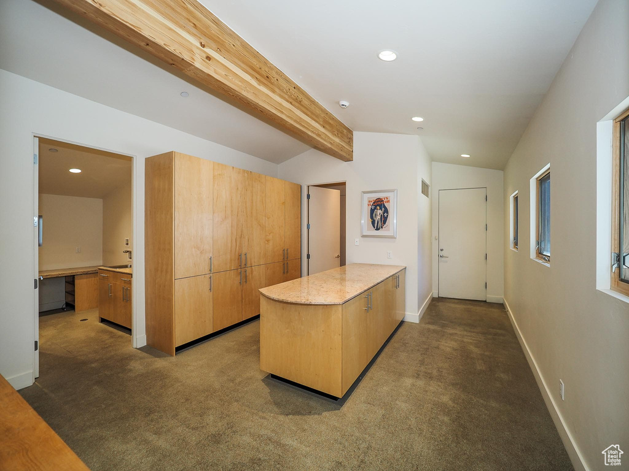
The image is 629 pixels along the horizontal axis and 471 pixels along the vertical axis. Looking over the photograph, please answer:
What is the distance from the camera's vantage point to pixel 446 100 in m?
2.72

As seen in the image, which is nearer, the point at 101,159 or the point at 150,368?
the point at 150,368

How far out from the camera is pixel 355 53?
2207 mm

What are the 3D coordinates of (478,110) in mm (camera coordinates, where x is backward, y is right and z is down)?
(-2812, 1597, -1215)

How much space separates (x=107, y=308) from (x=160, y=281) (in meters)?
1.56

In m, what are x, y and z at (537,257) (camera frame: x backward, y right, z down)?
(-2.89, 2.22, 0.22)

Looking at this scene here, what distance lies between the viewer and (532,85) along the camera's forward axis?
2.23 meters

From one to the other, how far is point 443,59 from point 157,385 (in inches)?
136

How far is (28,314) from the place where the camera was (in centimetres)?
249

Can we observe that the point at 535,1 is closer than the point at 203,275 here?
Yes

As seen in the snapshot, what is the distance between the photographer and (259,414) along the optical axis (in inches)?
83.0

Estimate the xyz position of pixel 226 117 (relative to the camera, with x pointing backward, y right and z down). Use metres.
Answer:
(-3.57, -1.08, -1.46)

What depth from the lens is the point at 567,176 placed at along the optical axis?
1.81m

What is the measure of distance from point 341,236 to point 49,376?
18.2 feet

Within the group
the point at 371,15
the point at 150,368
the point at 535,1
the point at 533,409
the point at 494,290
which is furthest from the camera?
the point at 494,290

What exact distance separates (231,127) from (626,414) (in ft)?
13.6

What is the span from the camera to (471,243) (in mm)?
5457

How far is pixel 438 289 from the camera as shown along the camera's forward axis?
18.9 ft

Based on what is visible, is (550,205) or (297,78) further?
(297,78)

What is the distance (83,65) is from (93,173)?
8.21 feet

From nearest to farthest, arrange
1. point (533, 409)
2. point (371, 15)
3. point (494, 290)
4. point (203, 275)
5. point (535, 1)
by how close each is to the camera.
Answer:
point (535, 1) → point (371, 15) → point (533, 409) → point (203, 275) → point (494, 290)

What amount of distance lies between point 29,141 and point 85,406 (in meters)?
2.22

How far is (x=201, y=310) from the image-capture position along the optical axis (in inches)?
133
